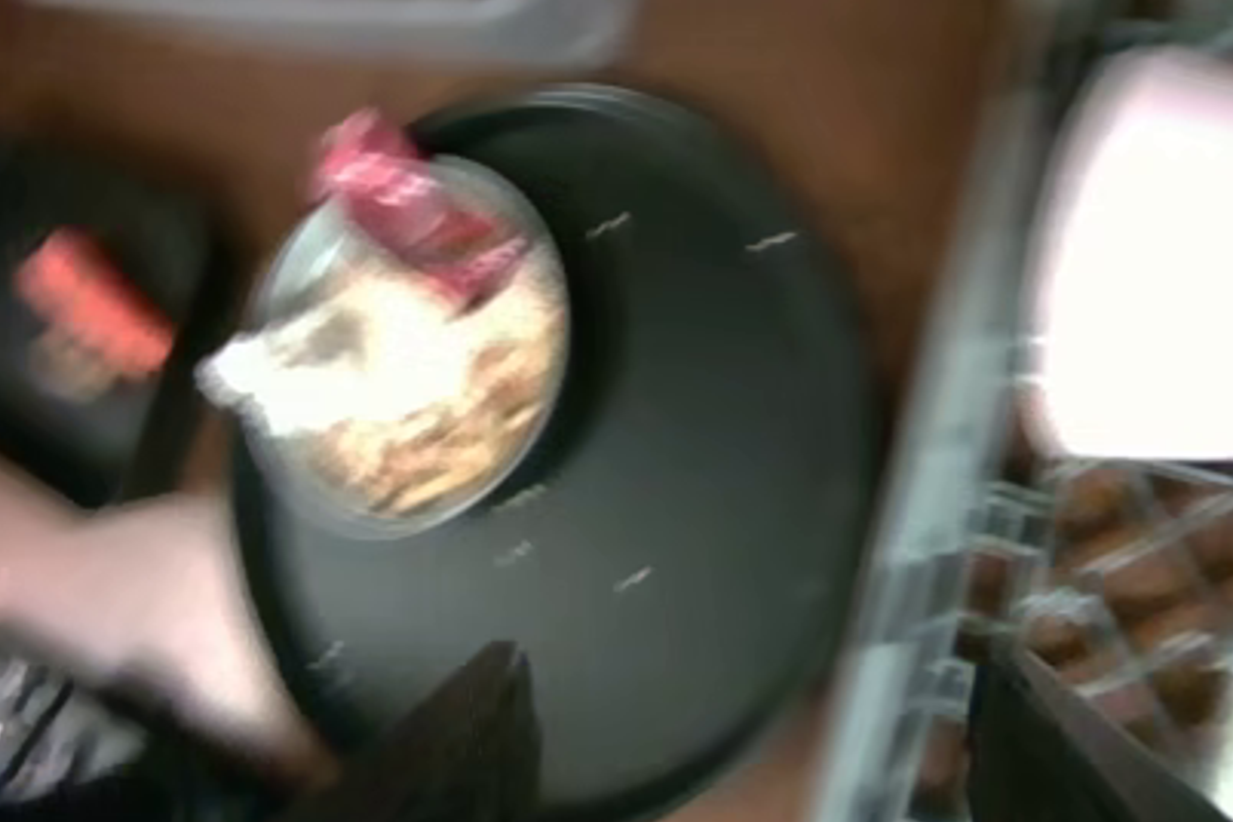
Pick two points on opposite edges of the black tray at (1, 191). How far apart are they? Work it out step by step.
Actual size ~ 19.2 cm
Edge pixels: (0, 453), (100, 166)
Size in pixels = sqrt((100 - 0)**2 + (453 - 166)**2) = 304 px
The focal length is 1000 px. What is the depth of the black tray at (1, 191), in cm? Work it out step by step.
Distance = focal length * actual size / size in pixels = 1000 * 19.2 / 304 = 63.2 cm
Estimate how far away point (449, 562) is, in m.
0.503
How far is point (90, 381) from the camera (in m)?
0.598
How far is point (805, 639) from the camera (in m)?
0.432
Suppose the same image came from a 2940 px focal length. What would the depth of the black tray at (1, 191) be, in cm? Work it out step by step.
Distance = focal length * actual size / size in pixels = 2940 * 19.2 / 304 = 185.7 cm
